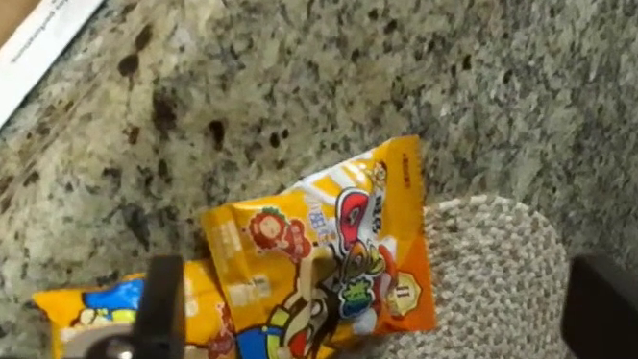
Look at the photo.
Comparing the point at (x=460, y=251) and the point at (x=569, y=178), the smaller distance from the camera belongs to the point at (x=460, y=251).
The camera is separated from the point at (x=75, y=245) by 22 cm.
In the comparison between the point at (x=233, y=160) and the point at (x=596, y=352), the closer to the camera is the point at (x=596, y=352).
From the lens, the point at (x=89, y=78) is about 26 cm away.
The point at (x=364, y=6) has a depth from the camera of 28 cm.
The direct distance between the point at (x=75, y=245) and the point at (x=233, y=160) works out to 7 cm.
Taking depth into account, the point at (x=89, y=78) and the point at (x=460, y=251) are 22 cm apart.
